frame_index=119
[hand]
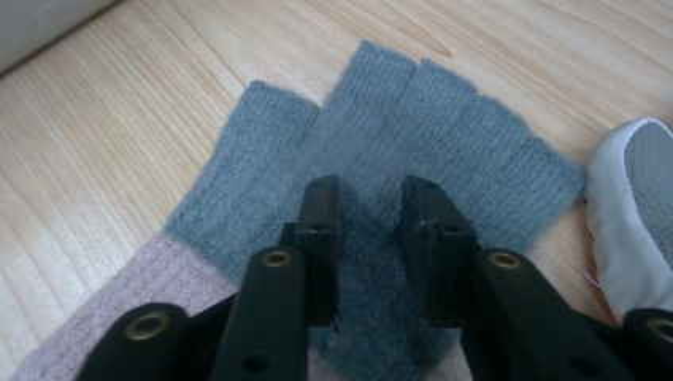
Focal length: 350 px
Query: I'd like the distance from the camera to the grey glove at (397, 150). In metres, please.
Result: roughly 0.104 m
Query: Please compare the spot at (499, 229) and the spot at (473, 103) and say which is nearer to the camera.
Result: the spot at (499, 229)
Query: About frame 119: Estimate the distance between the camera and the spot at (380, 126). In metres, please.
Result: roughly 0.117 m
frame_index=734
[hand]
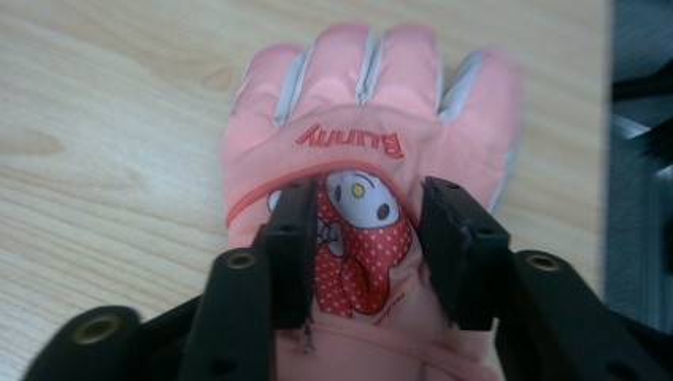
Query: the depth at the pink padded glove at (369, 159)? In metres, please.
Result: roughly 0.095 m
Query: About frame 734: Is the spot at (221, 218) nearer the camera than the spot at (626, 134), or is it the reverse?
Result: the spot at (221, 218)
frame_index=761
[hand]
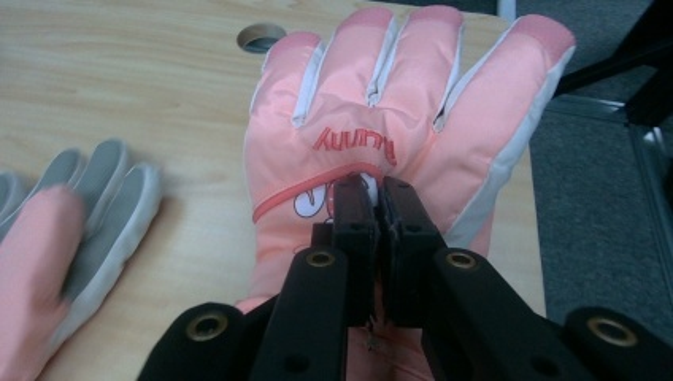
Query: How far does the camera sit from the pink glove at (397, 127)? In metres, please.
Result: roughly 0.134 m
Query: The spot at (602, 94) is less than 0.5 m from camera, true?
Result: no
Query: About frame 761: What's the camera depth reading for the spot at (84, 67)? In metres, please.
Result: roughly 0.321 m
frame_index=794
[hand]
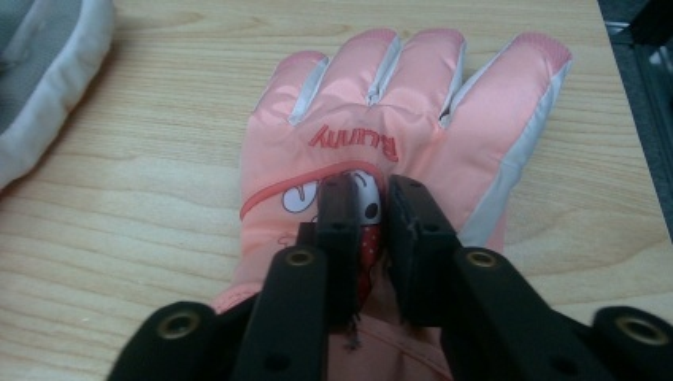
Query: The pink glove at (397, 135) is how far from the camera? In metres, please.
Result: roughly 0.119 m
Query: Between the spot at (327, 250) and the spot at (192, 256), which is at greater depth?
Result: the spot at (192, 256)
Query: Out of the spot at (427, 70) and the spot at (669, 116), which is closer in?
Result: the spot at (427, 70)
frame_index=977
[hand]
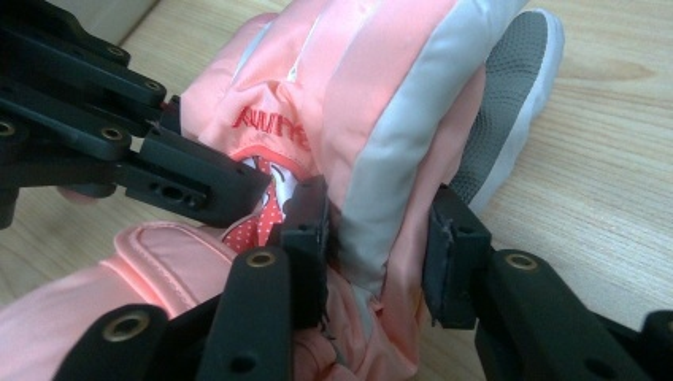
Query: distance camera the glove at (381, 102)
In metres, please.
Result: roughly 0.072 m
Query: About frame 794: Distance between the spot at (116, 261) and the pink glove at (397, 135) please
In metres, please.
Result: roughly 0.118 m
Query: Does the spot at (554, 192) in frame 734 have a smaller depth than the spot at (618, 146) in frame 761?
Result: yes
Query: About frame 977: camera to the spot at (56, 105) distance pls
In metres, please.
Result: roughly 0.076 m
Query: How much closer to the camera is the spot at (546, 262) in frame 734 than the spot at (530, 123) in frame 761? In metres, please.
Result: 0.051 m
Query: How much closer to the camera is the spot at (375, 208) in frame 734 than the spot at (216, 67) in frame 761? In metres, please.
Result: 0.229 m
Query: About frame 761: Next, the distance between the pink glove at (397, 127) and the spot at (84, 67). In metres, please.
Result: roughly 0.333 m
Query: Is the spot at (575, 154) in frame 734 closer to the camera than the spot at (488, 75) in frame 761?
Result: no
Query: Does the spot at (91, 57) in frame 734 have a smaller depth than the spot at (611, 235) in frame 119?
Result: no
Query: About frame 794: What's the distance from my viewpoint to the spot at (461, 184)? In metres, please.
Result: roughly 0.112 m
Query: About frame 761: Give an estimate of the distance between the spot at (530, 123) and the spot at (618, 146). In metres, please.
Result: roughly 1.224 m
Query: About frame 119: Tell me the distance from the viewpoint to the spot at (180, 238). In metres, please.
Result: roughly 0.114 m
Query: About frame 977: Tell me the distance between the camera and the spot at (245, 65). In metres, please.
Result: roughly 0.091 m
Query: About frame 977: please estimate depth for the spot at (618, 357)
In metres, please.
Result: roughly 0.047 m
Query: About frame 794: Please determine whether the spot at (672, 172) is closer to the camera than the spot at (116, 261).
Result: no
